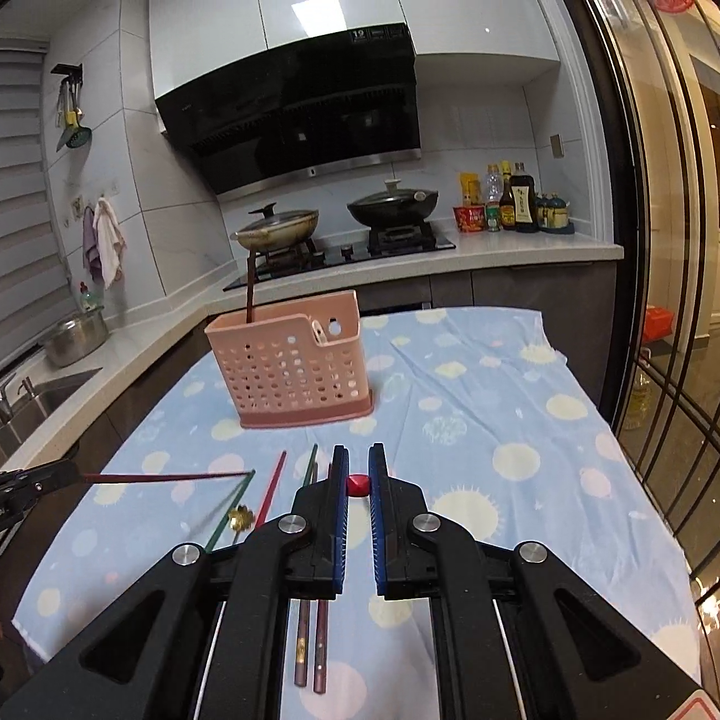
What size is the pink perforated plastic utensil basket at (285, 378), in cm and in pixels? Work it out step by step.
Real size ≈ 15.9 cm
Edges: (278, 303), (300, 425)
Size in pixels = √((300 − 278)² + (425 − 303)²) = 124 px
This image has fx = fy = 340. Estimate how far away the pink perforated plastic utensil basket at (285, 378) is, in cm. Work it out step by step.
Distance = focal length × real size ÷ size in pixels = 340 × 15.9 ÷ 124 = 43.6 cm
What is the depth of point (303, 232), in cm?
110.9
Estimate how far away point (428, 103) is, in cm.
108.5
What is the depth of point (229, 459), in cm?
39.2
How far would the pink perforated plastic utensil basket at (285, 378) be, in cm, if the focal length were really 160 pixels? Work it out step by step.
Distance = focal length × real size ÷ size in pixels = 160 × 15.9 ÷ 124 = 20.5 cm
